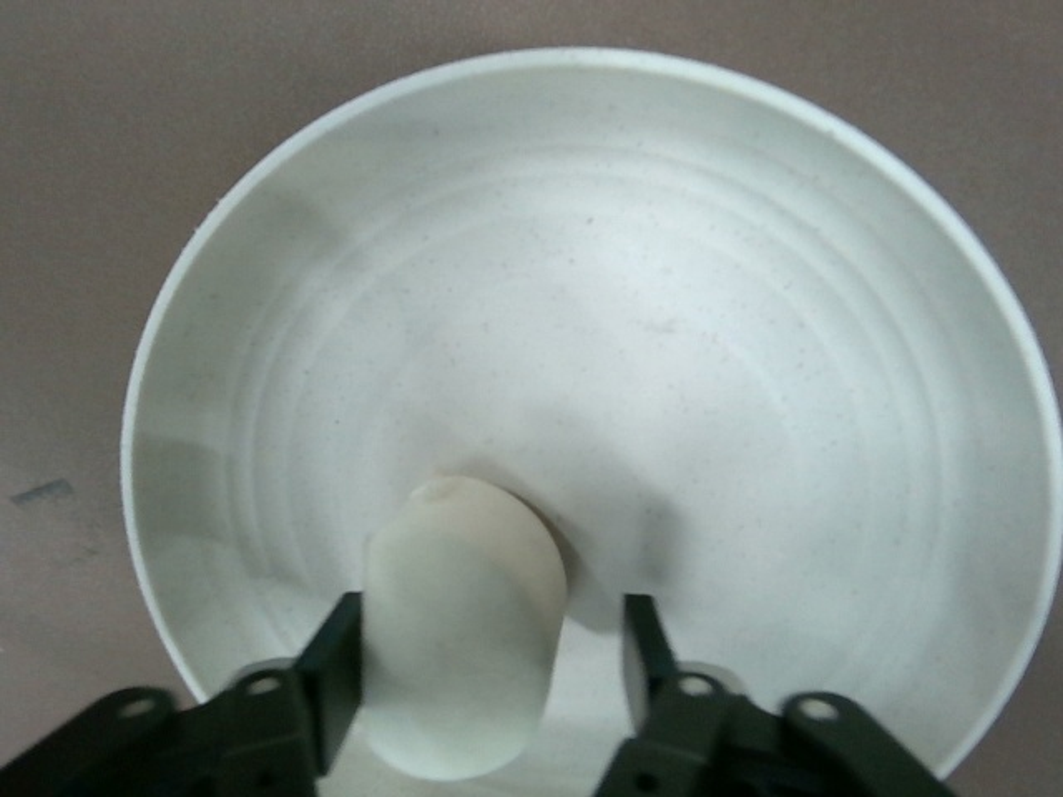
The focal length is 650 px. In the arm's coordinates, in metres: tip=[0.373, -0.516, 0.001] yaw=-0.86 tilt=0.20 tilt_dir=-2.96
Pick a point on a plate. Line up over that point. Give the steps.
Plate: pixel (666, 299)
Where the gripper would land: (496, 649)
Error right in the picture: about 0.040 m
Error up in the picture: about 0.088 m
Picture right, in the arm's axes = (cos(yaw), sin(yaw)) = (cos(-0.86), sin(-0.86)) = (0.652, -0.758)
Picture up, in the arm's axes = (-sin(yaw), cos(yaw)) = (0.758, 0.652)
Move = error right * picture right + error up * picture up = 0.040 * (0.652, -0.758) + 0.088 * (0.758, 0.652) = (0.093, 0.027) m
New position = tip + move = (0.373, -0.516) + (0.093, 0.027) = (0.466, -0.489) m
Distance to move = sqrt(0.093^2 + 0.027^2) = 0.097 m
Lined up before the move (within 0.02 m)? 0.097 >= 0.02, so no
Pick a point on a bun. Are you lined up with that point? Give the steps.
Bun: pixel (467, 631)
Where the gripper would land: (496, 649)
Error right in the picture: about -0.001 m
Error up in the picture: about 0.023 m
Picture right, in the arm's axes = (cos(yaw), sin(yaw)) = (cos(-0.86), sin(-0.86)) = (0.652, -0.758)
Picture up, in the arm's axes = (-sin(yaw), cos(yaw)) = (0.758, 0.652)
Move = error right * picture right + error up * picture up = -0.001 * (0.652, -0.758) + 0.023 * (0.758, 0.652) = (0.017, 0.016) m
New position = tip + move = (0.373, -0.516) + (0.017, 0.016) = (0.390, -0.500) m
Distance to move = sqrt(0.017^2 + 0.016^2) = 0.023 m
Lined up (within 0.02 m)? 0.023 >= 0.02, so no
